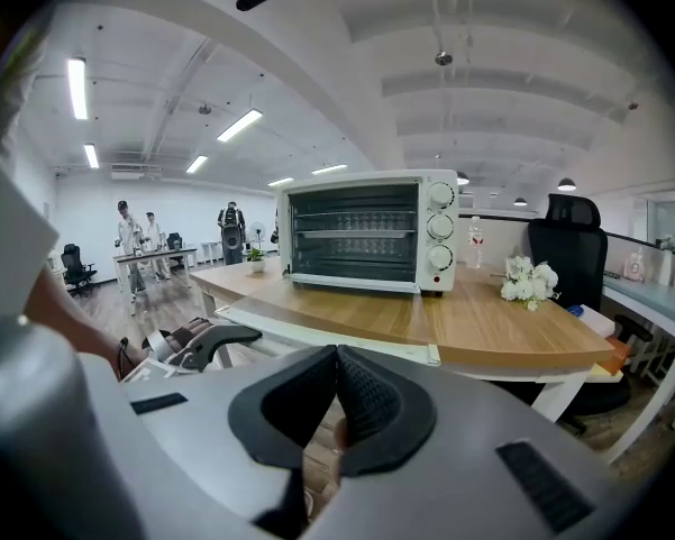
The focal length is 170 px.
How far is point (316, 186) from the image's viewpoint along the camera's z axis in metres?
0.371

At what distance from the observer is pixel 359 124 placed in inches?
65.11

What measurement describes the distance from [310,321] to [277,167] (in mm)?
6138

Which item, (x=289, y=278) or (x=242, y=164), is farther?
(x=242, y=164)

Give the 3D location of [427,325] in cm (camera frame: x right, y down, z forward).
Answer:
(14.2, 8.8, 24.5)

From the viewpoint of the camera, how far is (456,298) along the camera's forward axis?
0.340 m

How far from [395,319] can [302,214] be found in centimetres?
34.3

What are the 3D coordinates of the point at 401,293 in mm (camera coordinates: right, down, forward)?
(152, 57, 387)

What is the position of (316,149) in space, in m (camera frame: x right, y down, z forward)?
(-0.609, -3.373, 4.138)

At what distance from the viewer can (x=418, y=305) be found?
1.035ft

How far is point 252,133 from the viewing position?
3.087 metres

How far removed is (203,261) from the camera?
492.0 cm

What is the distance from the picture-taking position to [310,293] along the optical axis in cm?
39.9

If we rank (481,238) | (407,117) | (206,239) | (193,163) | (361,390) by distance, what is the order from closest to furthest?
1. (361,390)
2. (481,238)
3. (407,117)
4. (193,163)
5. (206,239)

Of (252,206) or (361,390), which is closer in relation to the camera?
(361,390)

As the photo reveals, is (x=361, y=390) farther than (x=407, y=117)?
No

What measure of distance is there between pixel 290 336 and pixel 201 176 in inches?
277.59

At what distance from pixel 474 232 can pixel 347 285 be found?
638 mm

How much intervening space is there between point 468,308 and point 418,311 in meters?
0.112

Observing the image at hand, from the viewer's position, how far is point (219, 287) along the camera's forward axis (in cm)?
45.7

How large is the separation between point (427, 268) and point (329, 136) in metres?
4.697

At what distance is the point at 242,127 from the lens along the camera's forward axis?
2.125 meters

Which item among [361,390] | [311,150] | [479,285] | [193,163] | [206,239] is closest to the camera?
[361,390]
